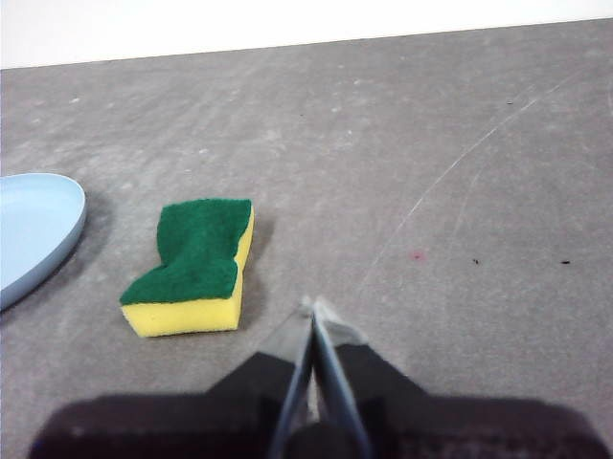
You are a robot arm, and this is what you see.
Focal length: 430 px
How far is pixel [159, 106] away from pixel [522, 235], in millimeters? Approximately 483 mm.
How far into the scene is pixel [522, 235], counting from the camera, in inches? It's about 11.7 in away.
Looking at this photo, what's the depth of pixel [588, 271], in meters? Looks like 0.265 m.
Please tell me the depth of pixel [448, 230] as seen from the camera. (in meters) Depth: 0.310 m.
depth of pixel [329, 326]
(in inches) About 4.3 in from the camera.
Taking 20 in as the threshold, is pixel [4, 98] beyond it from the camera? Yes.
